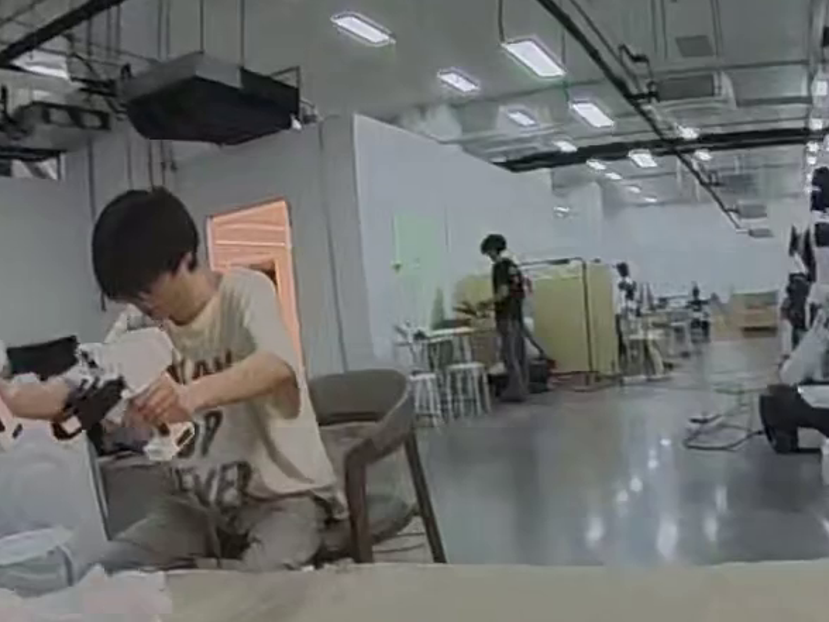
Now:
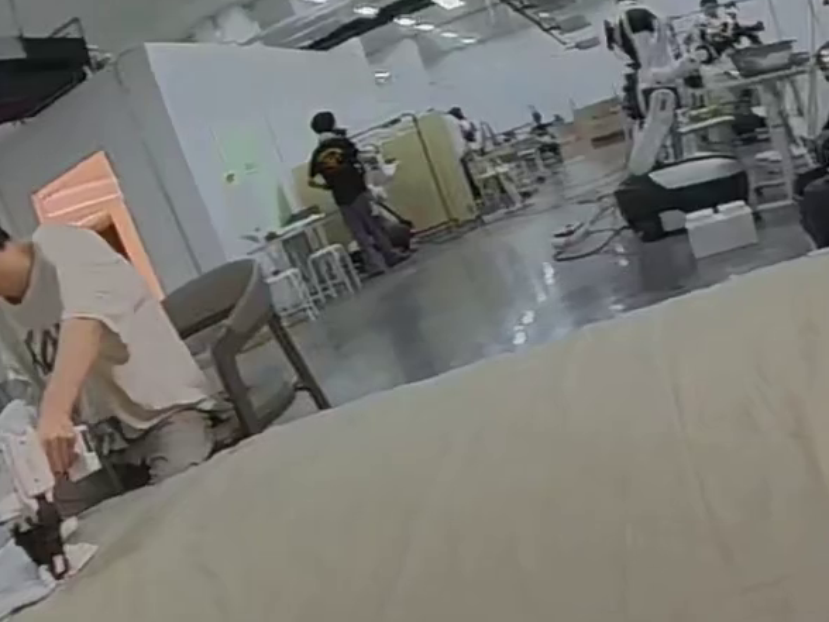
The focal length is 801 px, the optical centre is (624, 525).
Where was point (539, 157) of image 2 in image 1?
[689, 331]
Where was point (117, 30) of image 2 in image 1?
[332, 91]
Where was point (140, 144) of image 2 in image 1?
[322, 205]
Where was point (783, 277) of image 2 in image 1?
out of view
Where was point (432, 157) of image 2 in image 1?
[589, 305]
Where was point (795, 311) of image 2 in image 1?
out of view
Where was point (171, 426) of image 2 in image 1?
[285, 508]
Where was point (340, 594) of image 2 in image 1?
out of view
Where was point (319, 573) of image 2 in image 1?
out of view
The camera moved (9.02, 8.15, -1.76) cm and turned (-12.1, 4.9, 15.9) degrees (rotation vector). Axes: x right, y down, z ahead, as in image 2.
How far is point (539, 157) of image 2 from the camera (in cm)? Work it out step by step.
Match in image 1: (689, 331)
Lens distortion: too large to triangulate
Depth ~ 674.3 cm
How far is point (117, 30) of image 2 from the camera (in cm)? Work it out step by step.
Match in image 1: (332, 91)
Lens distortion: too large to triangulate
Depth ~ 554.6 cm
